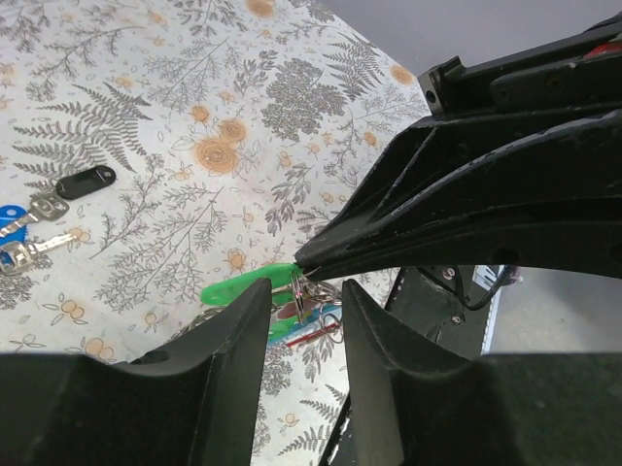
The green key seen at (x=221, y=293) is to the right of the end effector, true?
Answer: No.
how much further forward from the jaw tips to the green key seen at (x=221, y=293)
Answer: 0.7 centimeters.
